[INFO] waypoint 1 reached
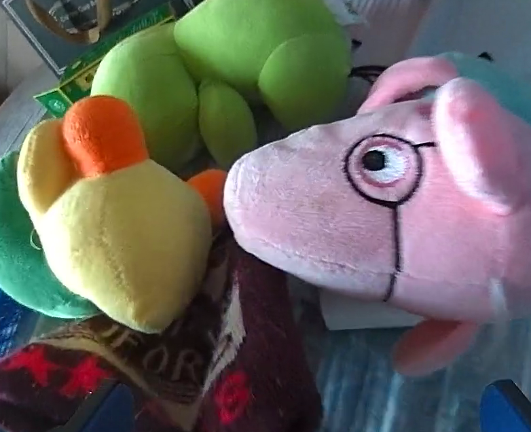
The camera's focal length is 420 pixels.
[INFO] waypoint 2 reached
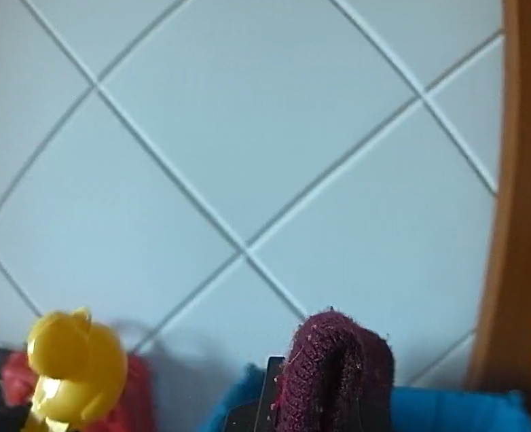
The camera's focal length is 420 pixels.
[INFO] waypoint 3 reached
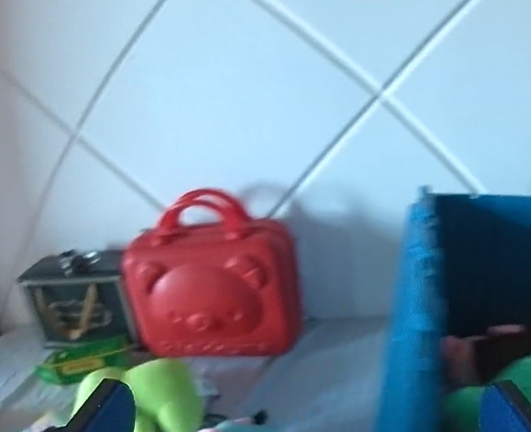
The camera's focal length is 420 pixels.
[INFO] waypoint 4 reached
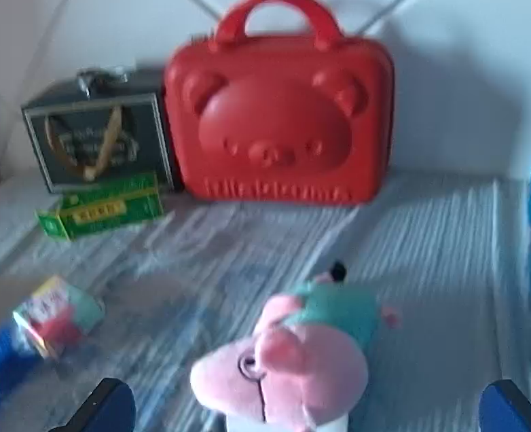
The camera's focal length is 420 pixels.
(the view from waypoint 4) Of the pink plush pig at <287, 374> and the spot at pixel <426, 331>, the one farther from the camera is the spot at pixel <426, 331>.
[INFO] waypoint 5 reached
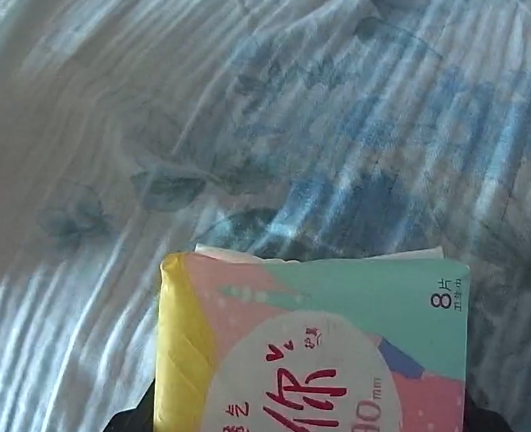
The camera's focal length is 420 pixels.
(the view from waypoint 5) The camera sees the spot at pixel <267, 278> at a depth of 94 mm.
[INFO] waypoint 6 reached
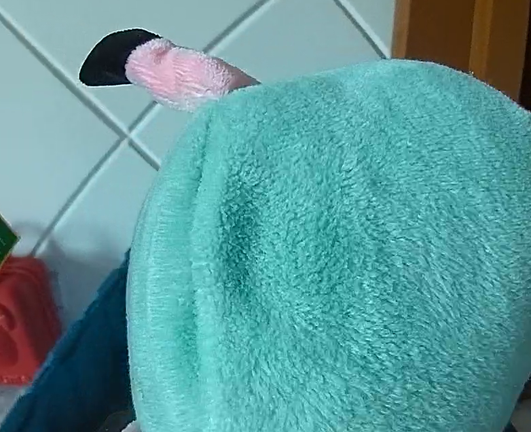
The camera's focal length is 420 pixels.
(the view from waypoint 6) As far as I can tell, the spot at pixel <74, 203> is 539 mm from the camera.
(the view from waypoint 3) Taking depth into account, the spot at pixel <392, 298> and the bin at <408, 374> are 604 mm apart.
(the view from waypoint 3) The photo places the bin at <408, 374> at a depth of 215 mm.
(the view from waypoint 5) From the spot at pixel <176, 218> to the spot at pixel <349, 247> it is 62 mm.
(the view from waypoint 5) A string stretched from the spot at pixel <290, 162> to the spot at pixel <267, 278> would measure 68 mm.
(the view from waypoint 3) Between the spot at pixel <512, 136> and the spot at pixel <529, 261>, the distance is 267 mm.
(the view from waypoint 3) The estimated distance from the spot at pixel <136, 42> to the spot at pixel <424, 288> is 671 mm.
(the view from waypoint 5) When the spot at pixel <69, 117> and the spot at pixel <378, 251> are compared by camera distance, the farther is the spot at pixel <69, 117>.
